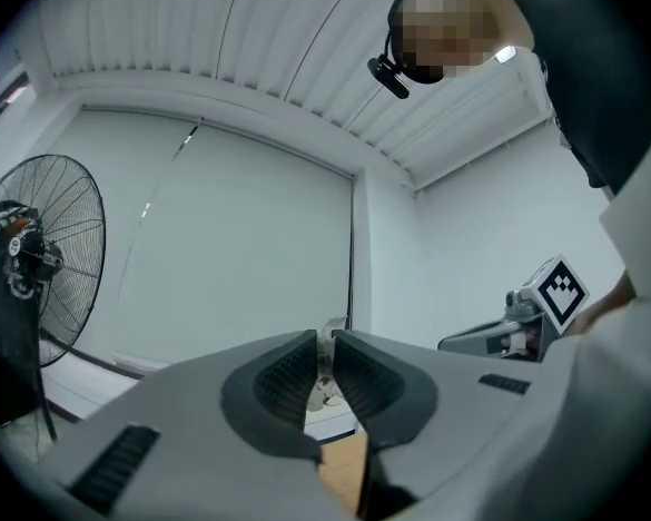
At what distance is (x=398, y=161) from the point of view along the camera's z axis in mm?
1885

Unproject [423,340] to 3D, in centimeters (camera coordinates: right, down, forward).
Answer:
(103.1, 85.3, 155.6)

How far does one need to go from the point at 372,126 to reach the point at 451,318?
7.439 feet

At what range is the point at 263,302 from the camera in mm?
1109

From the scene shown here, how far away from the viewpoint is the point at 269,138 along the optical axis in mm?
1339

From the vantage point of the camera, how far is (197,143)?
1006mm

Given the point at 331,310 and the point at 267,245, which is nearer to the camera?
the point at 267,245

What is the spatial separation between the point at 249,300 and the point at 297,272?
406 millimetres

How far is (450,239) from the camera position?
68.11 inches

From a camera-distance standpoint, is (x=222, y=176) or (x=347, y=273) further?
(x=347, y=273)

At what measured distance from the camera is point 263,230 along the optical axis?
3.909 ft

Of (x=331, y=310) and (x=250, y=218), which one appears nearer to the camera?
(x=250, y=218)

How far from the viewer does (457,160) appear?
1537 millimetres

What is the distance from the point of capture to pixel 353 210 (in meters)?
1.707

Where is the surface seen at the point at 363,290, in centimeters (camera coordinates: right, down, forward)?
(32.0, 25.2, 140.0)

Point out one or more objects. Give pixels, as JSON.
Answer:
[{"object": "tea bag", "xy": [325, 364]}]

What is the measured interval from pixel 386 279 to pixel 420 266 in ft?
2.109

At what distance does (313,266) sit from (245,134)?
1381 millimetres
